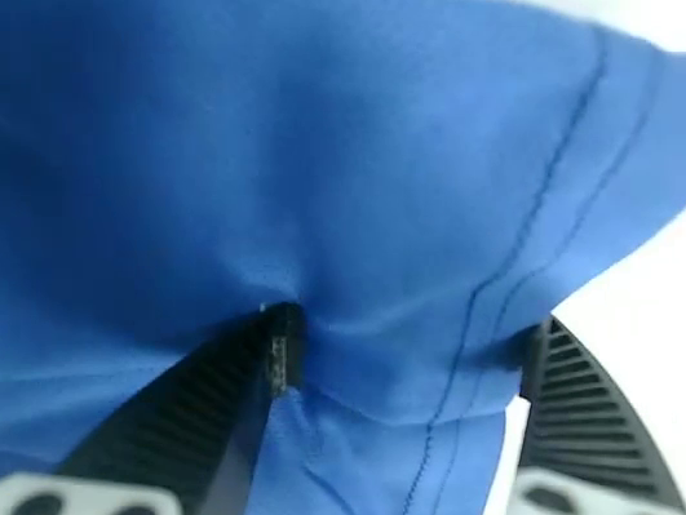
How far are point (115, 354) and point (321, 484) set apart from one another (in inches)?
2.41

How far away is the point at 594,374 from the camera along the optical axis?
0.103m

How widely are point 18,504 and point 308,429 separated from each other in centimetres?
7.8

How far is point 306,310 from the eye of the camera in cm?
12.7

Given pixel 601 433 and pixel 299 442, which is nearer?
pixel 601 433

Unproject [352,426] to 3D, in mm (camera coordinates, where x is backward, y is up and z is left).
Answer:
(-141, -40, -2)

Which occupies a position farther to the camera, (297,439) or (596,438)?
(297,439)

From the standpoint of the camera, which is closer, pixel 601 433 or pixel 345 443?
pixel 601 433

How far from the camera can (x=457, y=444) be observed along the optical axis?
0.141 metres

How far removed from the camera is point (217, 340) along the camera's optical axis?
0.374 feet

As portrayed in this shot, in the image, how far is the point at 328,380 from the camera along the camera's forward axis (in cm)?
13.6

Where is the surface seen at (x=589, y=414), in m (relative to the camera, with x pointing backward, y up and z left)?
(-0.094, -0.025, -0.039)

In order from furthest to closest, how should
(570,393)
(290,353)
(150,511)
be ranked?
(290,353) → (570,393) → (150,511)

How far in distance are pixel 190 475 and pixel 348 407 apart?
0.060 m

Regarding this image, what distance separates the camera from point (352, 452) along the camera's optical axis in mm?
143

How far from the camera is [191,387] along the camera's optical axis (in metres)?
0.101

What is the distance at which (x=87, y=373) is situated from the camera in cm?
12.9

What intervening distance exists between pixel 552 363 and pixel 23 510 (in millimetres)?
84

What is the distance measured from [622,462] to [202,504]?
0.059 metres

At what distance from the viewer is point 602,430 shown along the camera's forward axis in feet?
0.299

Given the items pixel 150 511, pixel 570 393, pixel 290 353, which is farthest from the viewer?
pixel 290 353

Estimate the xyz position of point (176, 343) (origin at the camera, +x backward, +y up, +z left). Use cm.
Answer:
(-12.7, -1.9, 3.6)
